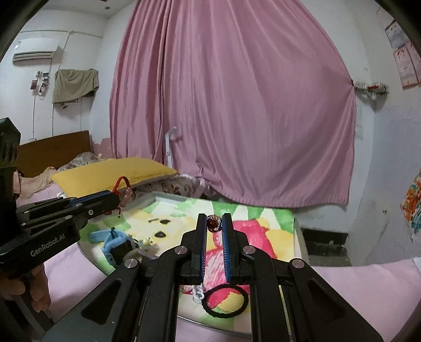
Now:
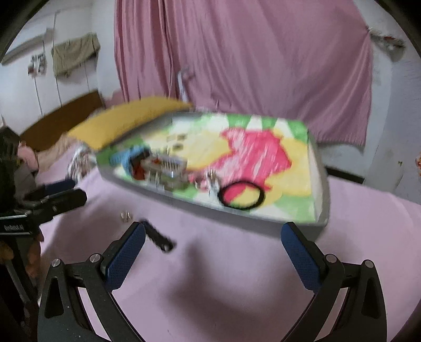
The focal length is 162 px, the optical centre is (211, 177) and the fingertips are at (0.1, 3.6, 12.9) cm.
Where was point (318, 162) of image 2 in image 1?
[303, 254]
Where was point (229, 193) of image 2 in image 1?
[213, 298]
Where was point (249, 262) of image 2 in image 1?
out of view
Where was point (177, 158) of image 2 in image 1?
[159, 252]
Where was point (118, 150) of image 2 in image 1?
[98, 227]
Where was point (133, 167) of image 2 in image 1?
[114, 258]
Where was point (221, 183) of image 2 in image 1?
[206, 286]
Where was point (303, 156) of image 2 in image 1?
[289, 248]
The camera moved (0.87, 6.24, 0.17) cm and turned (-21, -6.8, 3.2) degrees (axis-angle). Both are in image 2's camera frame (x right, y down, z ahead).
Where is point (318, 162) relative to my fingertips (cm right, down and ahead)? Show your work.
In image 1: (303, 254)
Lens distortion: too large to triangulate
Depth ≈ 19.5 cm
Right of the camera ≈ 15.3 cm
Down from the camera ≈ -2.1 cm
From the fingertips = (right, down, depth) - fingertips = (15.3, -2.1, 19.5) - (0.1, 3.6, 12.9) = (15.2, -5.7, 6.6) cm
Would closing now pinch that exact spot? no
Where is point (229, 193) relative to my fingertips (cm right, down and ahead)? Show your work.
In image 1: (213, 298)
Lens distortion: too large to triangulate
Depth ≈ 19.8 cm
Right of the camera = (x - centre x) * depth / focal length = (229 - 211) * 19.8 / 162 = 2.2 cm
Down from the camera = (y - centre y) * depth / focal length = (193 - 177) * 19.8 / 162 = 2.0 cm
From the fingertips = (right, down, depth) - fingertips = (2.2, 2.0, 19.8) - (0.1, 3.6, 12.9) = (2.1, -1.6, 6.9) cm
Would closing now pinch that exact spot? no
